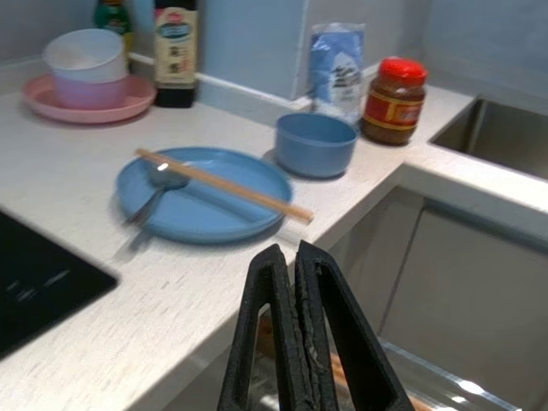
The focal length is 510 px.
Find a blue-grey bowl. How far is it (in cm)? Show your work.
Pixel: (314, 144)
Opposite edges: (275, 136), (352, 156)
Apparent span = sqrt((352 - 275)**2 + (156 - 136)**2) = 80 px
Physical span ~ 10.4 cm
Depth = focal length * physical span / apparent span = 510 * 10.4 / 80 = 66.3 cm
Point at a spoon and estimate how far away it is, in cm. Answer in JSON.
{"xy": [162, 184], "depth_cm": 60.0}
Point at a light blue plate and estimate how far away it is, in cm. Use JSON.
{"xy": [213, 214], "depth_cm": 57.3}
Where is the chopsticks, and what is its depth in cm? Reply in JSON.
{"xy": [224, 185], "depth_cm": 56.9}
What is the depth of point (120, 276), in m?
0.472
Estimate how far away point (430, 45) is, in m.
1.209
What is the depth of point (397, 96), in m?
0.748
